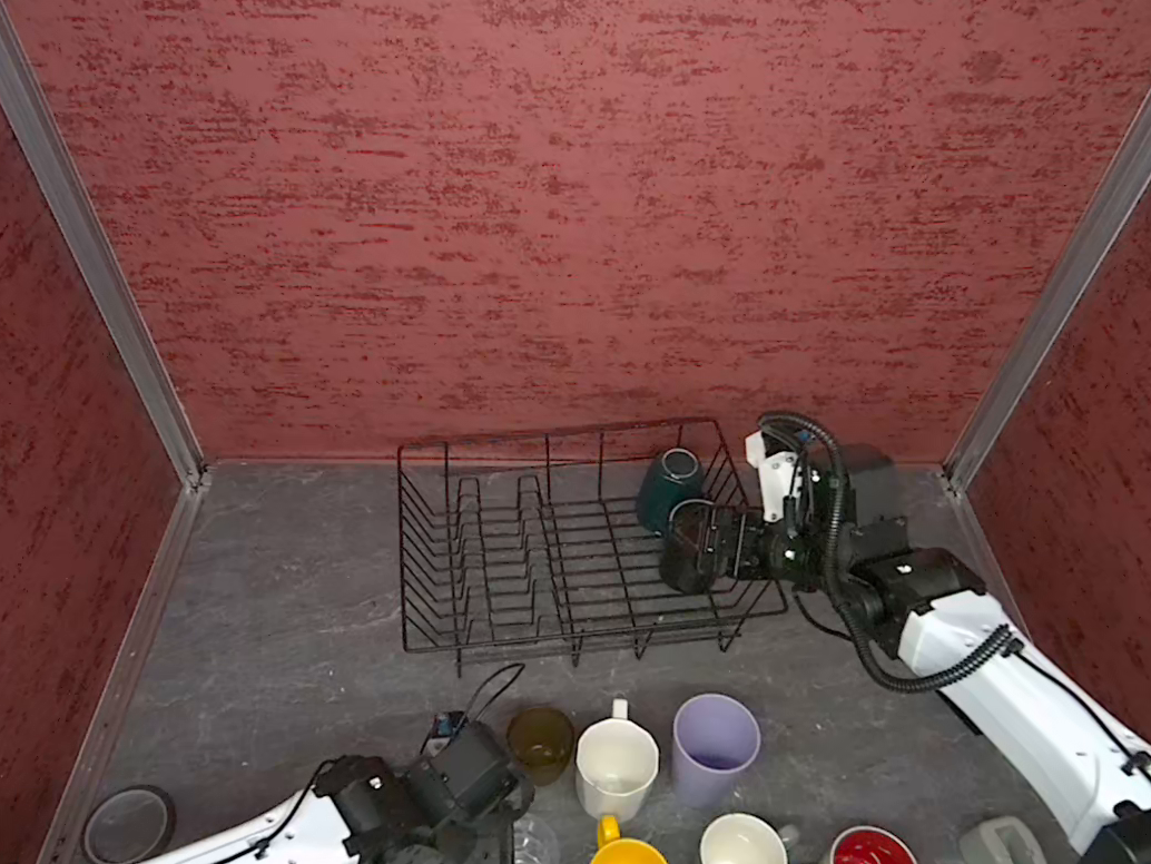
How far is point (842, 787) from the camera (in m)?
0.925
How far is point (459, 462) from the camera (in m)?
1.266
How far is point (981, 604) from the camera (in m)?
0.571
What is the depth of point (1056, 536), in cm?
106.3
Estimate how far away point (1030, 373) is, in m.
1.113
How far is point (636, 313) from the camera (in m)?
1.064
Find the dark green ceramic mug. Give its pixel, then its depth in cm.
(677, 477), 105.0 cm
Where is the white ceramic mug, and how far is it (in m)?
(616, 757), 0.877 m
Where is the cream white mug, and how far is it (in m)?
(739, 854), 0.827 m
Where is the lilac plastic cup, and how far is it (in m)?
(719, 735), 0.854 m
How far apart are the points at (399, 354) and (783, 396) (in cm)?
55.7
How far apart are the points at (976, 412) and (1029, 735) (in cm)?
82.7
